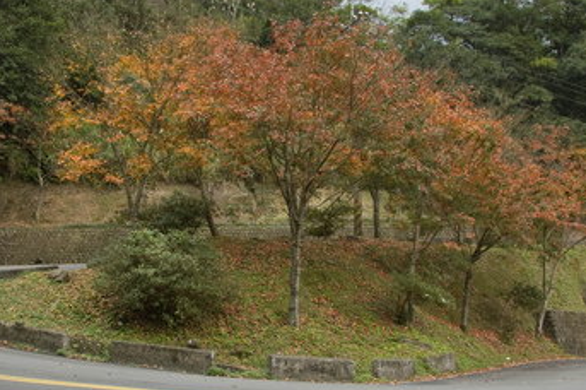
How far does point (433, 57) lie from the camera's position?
3863 cm

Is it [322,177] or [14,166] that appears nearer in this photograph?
[322,177]

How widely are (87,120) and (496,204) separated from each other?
12875mm

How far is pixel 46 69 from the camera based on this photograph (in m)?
32.8

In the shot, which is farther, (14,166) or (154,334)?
(14,166)

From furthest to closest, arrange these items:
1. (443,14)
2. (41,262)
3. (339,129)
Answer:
(443,14)
(41,262)
(339,129)

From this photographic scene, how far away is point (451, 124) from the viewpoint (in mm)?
19479

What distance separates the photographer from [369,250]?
2329cm

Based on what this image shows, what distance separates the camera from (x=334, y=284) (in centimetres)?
1921

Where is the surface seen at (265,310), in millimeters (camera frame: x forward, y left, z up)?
(16147, 713, -2977)

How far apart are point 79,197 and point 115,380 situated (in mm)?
28255

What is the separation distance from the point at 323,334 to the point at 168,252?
14.8 feet

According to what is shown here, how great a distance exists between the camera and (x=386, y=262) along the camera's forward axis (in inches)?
902

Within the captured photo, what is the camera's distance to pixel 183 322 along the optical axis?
46.3 feet

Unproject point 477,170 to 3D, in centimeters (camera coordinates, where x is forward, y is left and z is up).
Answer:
(2000, -568, 75)

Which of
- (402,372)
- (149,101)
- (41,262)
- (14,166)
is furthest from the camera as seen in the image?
(14,166)

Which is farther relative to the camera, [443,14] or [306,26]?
[443,14]

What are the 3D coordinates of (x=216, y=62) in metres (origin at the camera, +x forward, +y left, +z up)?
(16.37, 2.01, 3.42)

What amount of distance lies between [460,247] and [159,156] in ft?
36.1

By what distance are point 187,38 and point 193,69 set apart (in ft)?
5.86

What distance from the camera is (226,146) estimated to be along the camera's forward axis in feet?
55.2

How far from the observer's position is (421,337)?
693 inches

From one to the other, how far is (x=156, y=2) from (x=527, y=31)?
2815 cm
